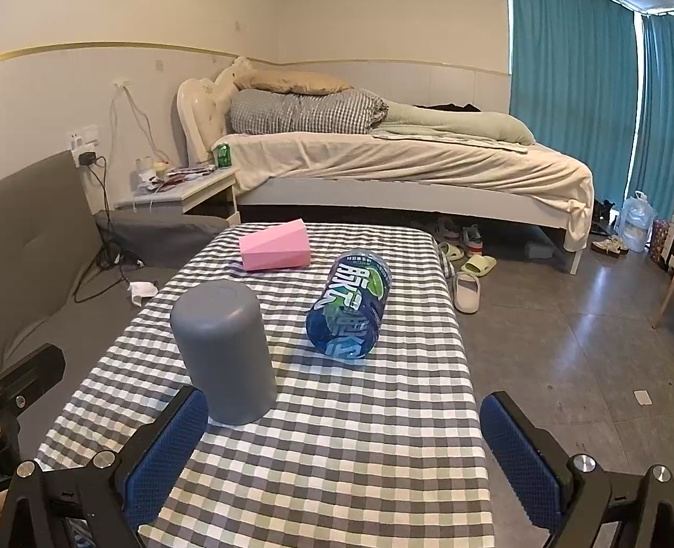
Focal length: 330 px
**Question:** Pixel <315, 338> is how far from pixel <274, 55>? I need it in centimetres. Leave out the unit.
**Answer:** 302.0

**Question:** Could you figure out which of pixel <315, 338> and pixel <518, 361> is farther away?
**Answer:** pixel <518, 361>

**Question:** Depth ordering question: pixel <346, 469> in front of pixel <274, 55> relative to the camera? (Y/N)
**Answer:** Y.

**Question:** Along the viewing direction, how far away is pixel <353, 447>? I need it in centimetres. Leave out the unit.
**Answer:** 22.2

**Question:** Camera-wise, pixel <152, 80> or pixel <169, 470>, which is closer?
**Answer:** pixel <169, 470>

